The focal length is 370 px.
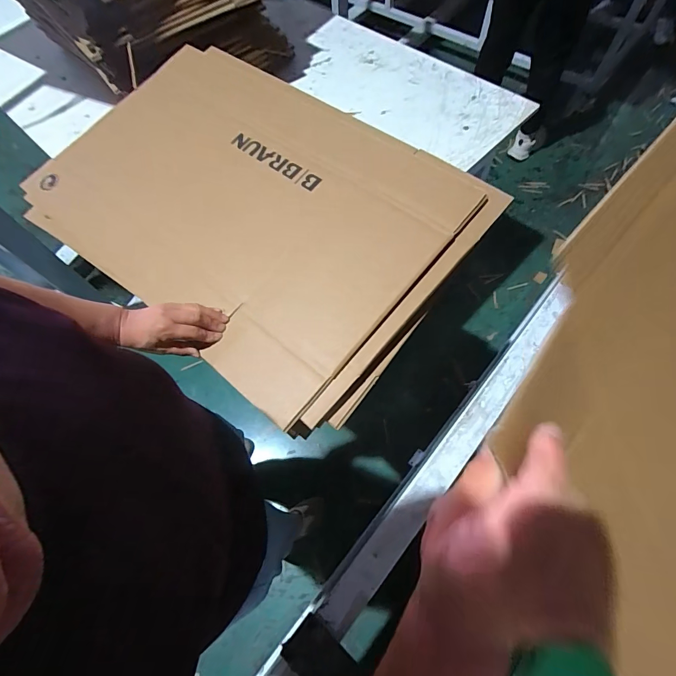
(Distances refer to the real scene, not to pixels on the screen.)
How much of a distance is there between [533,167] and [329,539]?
84.34 inches

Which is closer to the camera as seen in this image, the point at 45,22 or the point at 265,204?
the point at 265,204

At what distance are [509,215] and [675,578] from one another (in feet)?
5.687

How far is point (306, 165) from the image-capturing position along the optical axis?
0.671 metres

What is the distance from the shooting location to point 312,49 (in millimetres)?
1300

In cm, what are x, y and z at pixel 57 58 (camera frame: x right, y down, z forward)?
(-100.6, -100.4, 132.2)

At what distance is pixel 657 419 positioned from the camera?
0.690 metres

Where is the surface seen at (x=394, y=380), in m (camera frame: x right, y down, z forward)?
(0.236, 0.175, 1.533)

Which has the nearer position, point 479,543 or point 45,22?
point 479,543

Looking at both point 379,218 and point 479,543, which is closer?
point 479,543

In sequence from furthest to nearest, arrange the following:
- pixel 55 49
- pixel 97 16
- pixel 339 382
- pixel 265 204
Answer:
pixel 55 49, pixel 97 16, pixel 265 204, pixel 339 382

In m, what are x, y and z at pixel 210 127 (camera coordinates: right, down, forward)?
(-0.262, -0.432, 0.756)

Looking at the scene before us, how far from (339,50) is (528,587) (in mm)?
1549

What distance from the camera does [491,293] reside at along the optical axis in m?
1.675

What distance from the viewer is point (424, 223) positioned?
1.926ft

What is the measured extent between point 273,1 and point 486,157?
1.038 meters

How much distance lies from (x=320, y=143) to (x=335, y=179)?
10.4 centimetres

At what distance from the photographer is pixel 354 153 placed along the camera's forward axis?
66.8 centimetres

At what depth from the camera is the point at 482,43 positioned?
87.70 inches

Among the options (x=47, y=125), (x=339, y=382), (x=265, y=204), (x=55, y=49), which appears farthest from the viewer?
(x=55, y=49)

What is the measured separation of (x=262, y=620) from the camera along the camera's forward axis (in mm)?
1215

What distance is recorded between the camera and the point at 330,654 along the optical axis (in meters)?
0.500

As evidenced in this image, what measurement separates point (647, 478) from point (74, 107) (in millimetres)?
1786
